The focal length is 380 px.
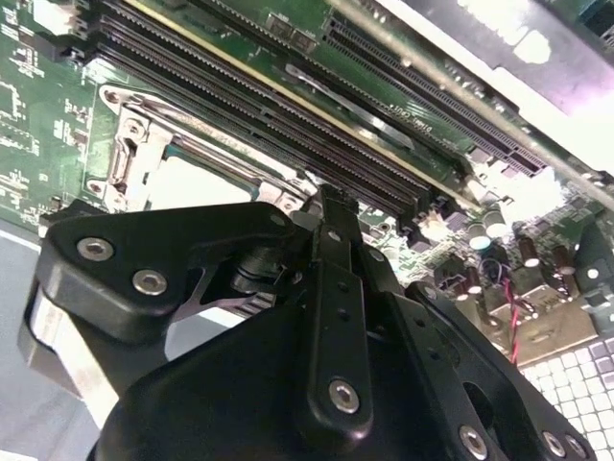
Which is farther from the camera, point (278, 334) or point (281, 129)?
point (281, 129)

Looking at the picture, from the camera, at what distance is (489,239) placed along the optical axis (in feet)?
0.53

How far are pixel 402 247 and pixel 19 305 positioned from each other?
19.9cm

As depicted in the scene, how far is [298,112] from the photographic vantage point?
0.14 metres

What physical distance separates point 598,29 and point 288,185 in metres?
0.11

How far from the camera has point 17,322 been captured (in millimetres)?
193

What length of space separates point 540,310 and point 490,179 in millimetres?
74

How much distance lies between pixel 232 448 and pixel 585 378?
0.521 feet

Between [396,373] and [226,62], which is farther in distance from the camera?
[226,62]

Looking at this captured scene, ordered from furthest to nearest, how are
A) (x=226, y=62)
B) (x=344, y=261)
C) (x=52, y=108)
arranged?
(x=52, y=108) > (x=226, y=62) > (x=344, y=261)

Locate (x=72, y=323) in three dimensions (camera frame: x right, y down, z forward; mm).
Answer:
(-41, 17, 66)

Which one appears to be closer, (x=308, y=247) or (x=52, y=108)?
(x=308, y=247)

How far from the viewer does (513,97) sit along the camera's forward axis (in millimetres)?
57

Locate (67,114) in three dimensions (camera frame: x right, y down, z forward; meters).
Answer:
(-0.099, -0.047, 0.157)

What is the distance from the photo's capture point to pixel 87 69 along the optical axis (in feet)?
0.46

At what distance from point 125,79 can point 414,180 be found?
117 mm

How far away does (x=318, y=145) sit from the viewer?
14.8 cm

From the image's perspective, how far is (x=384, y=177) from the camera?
0.500ft

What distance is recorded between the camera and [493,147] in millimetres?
128

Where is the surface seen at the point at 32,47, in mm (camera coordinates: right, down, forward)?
(-100, -66, 138)

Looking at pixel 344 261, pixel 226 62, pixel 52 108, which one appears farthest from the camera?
pixel 52 108

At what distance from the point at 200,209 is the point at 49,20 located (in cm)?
7.7

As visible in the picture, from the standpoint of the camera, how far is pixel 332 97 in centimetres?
13.2
